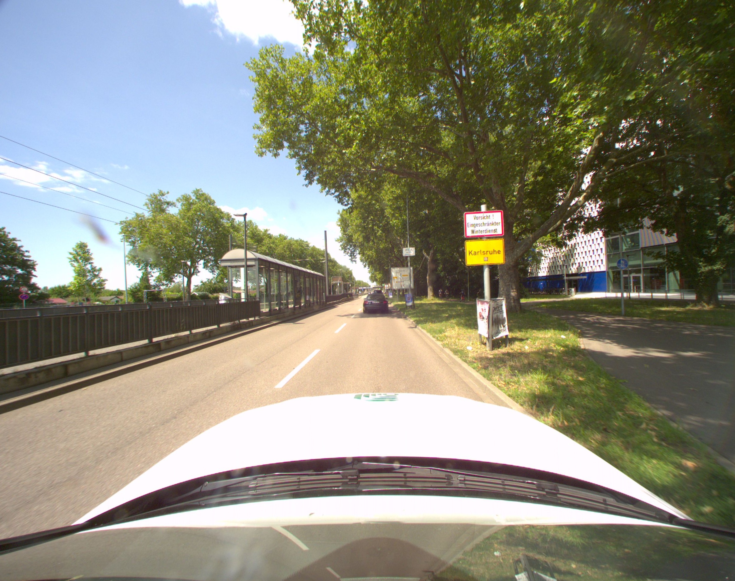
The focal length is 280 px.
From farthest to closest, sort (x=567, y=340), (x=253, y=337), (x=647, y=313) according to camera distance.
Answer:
(x=647, y=313) → (x=253, y=337) → (x=567, y=340)

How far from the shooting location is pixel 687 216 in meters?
19.6

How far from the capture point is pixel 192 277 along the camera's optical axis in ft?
150

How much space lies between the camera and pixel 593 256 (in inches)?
1562

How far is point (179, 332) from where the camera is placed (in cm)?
765

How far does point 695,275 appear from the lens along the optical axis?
1737 cm

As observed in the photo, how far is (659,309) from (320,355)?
22.3 metres

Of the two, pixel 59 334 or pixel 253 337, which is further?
pixel 253 337

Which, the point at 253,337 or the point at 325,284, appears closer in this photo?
the point at 253,337

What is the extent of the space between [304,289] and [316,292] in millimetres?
4157

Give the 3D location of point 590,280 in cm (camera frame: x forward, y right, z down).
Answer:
(4029, 3193, -125)

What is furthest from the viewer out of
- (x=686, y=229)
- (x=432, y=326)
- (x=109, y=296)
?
(x=109, y=296)

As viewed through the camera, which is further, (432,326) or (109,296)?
(109,296)

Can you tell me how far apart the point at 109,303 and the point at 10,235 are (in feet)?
89.4

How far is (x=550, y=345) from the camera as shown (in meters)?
7.04

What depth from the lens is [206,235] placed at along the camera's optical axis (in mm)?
43598

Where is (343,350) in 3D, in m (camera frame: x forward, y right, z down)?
(7.58, -0.81, 1.67)

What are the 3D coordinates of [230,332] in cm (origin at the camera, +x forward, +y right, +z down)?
(1006, -519, 157)

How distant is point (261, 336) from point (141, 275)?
44776 millimetres

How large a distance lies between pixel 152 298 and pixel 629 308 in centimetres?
5767

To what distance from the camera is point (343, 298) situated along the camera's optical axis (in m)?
43.0

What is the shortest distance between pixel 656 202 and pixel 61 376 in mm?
28551

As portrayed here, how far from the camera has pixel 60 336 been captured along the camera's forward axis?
483cm
